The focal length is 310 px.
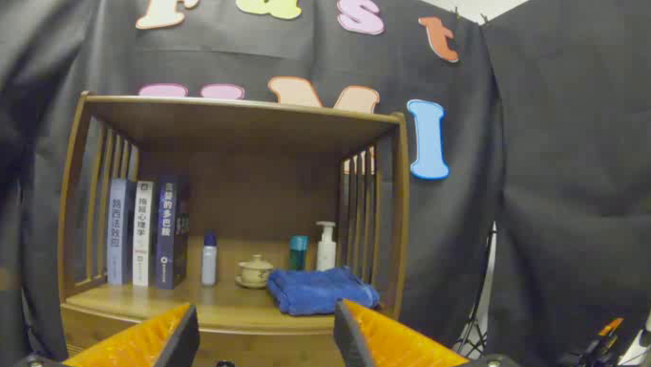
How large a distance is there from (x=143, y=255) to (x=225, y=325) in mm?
274

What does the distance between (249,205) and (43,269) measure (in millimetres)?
627

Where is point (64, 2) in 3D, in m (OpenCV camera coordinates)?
(-0.802, -0.702, 0.564)

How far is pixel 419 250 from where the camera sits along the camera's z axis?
950mm

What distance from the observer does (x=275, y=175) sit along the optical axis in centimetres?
80.5

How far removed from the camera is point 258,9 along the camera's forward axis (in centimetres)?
91.4

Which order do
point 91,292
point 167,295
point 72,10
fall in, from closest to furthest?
point 91,292, point 167,295, point 72,10

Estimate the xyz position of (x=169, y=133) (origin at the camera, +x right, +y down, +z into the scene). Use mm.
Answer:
(-328, -125, 598)

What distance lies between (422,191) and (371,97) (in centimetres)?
37.5

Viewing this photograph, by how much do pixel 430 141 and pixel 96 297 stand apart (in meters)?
1.029

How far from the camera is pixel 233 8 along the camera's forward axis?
35.02 inches

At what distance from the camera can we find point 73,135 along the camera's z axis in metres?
0.369

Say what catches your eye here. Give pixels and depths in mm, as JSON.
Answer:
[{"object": "folded blue towel", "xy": [321, 291], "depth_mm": 501}, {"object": "small lidded cup", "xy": [257, 270], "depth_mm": 642}, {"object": "countertop", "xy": [151, 301], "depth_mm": 446}, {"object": "drawer", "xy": [275, 359], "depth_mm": 388}, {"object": "teal container", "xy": [299, 251], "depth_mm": 697}, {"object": "slim white bottle", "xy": [209, 259], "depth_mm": 636}]

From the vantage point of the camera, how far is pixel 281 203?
31.41 inches

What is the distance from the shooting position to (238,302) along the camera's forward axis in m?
0.528

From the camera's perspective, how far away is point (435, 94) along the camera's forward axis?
1.033 metres

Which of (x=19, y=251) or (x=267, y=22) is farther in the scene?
(x=267, y=22)

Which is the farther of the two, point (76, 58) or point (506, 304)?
point (506, 304)
